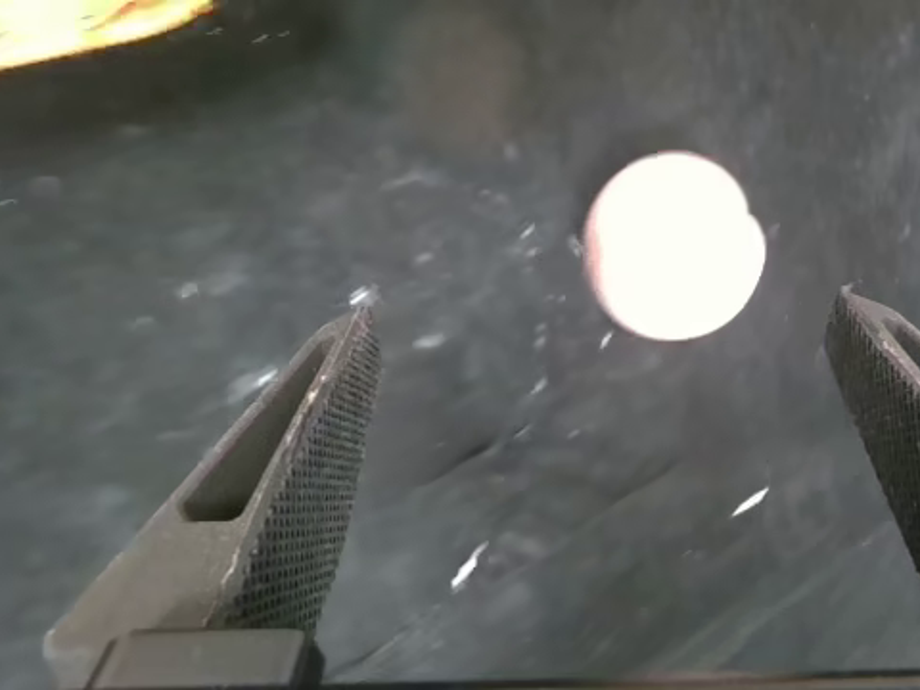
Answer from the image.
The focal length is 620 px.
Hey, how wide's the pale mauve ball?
I'd put it at 0.066 m.
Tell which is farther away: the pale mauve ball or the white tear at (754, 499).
It would be the white tear.
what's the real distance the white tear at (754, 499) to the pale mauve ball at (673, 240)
Roughly 0.153 m.
